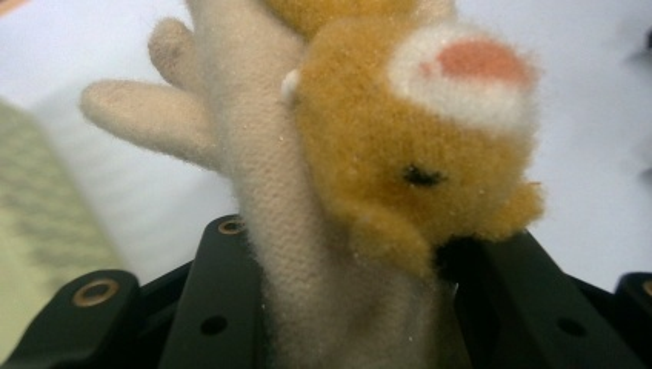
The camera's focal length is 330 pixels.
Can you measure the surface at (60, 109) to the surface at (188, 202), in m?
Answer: Around 0.113 metres.
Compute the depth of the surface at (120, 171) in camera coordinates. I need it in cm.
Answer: Around 21.7 centimetres.
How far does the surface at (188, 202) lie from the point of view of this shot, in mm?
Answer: Around 214 millimetres.
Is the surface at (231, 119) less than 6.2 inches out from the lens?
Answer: Yes.
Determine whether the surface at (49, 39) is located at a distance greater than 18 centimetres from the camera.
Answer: Yes.
